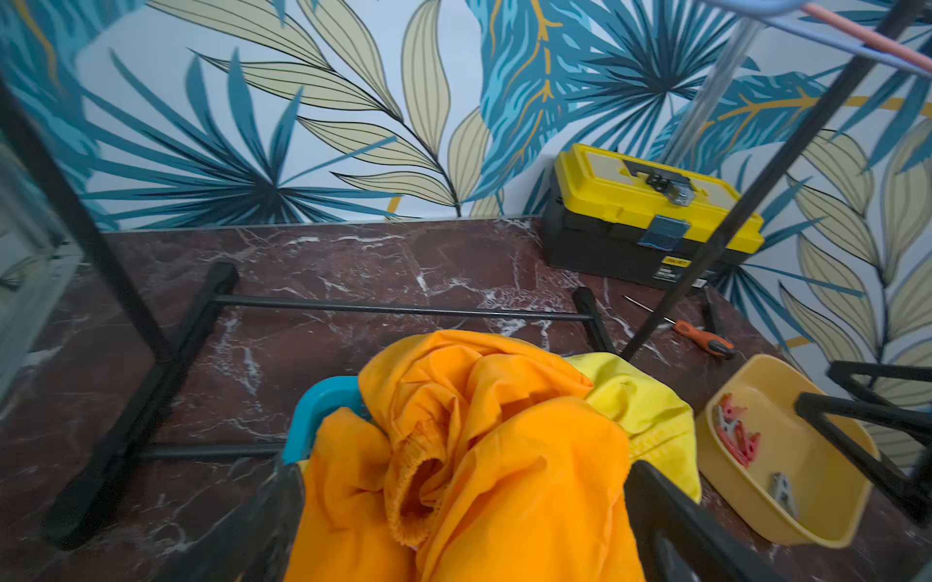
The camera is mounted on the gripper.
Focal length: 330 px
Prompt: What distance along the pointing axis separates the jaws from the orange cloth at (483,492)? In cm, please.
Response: 7.8 centimeters

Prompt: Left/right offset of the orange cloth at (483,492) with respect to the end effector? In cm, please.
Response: right by 1.3 centimeters

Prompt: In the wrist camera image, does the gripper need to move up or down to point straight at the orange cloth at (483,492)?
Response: down

